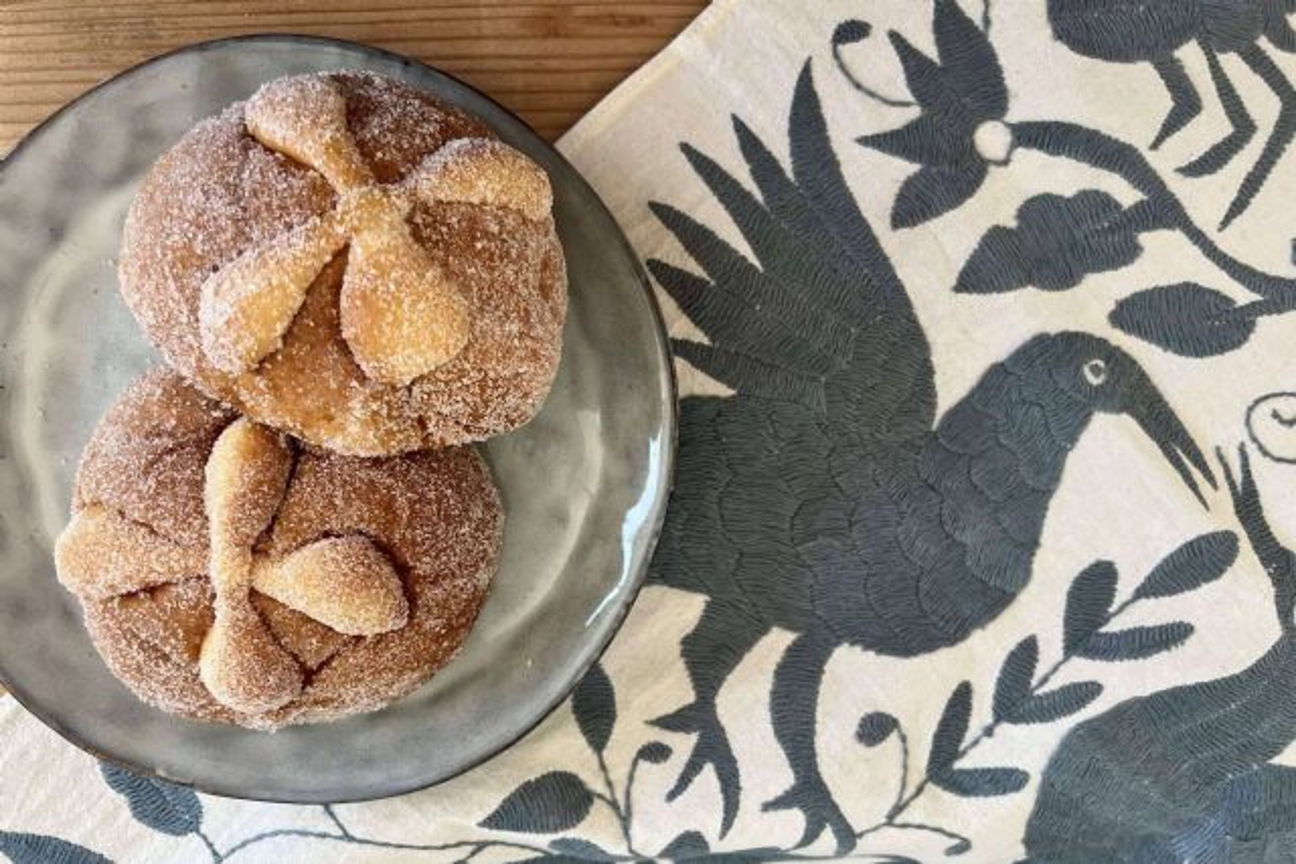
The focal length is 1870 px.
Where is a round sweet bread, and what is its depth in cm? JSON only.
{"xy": [270, 561], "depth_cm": 48.4}
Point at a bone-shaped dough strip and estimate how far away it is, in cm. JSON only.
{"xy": [286, 579], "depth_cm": 48.2}
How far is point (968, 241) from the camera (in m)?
0.564
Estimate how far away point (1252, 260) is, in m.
0.570
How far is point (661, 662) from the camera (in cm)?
56.7
